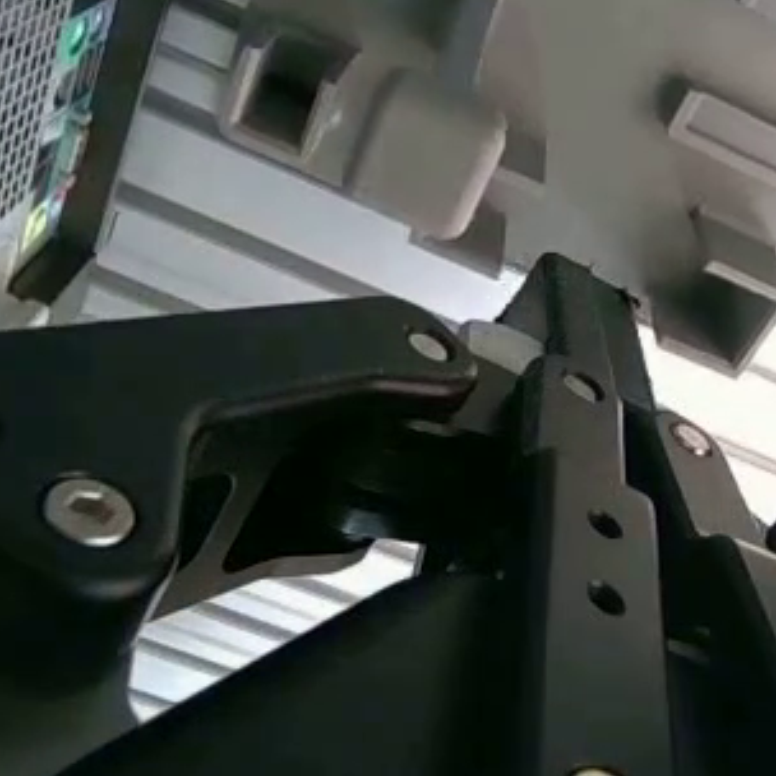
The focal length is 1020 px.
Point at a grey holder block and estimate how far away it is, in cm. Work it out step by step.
Position in the image: (718, 317)
Endpoints: (697, 358), (751, 235)
Apparent span = √((751 - 697)² + (358 - 235)²) = 134 px
Physical span ≈ 4.9 cm
Distance = focal length × physical span / apparent span = 1020 × 4.9 / 134 = 37.3 cm
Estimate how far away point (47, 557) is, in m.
0.07
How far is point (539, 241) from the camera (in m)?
0.38
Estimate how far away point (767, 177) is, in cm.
34.5
